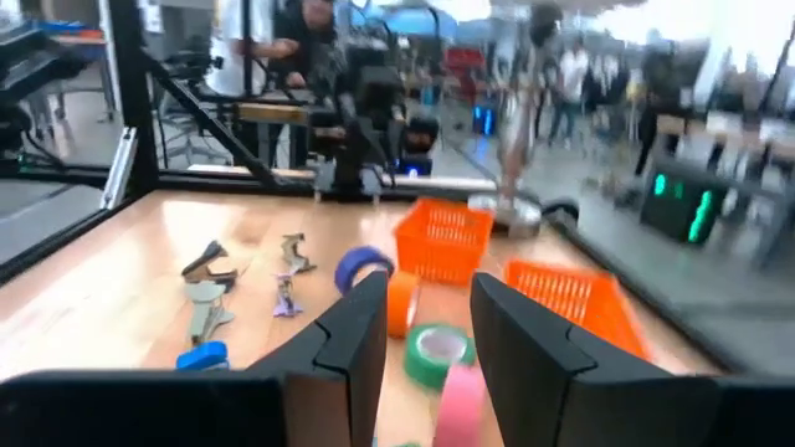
In the camera frame, which vertical direction should the end effector take to avoid the pink tape roll near (460, 416): down or up?
up

is the green roll near (440, 347) within 0.11m of the gripper fingertips, measured straight-line?
no

To reach the pink tape roll near (460, 416), which vertical direction in the picture must the orange roll near (404, 283) travel?
down

Determine whether a 0.42m forward translation of the gripper moves the fingertips beyond the point level with the orange roll near (404, 283).
yes

State which side of the image the pink tape roll near (460, 416) should be moved toward to align with the gripper.
left

Does the pink tape roll near (460, 416) have to move farther from or closer to the camera to get to the green roll near (440, 347)?
farther

